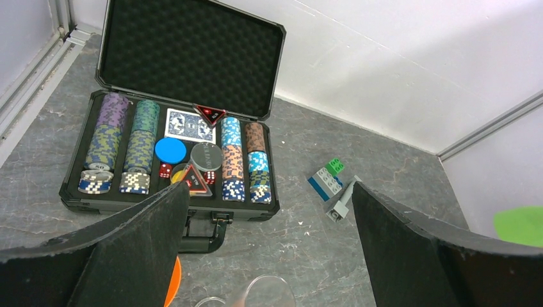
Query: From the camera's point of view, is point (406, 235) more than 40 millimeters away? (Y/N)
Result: Y
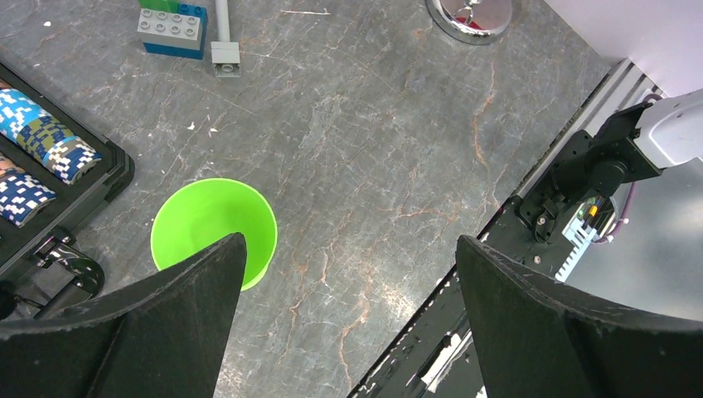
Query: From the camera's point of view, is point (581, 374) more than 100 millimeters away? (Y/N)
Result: N
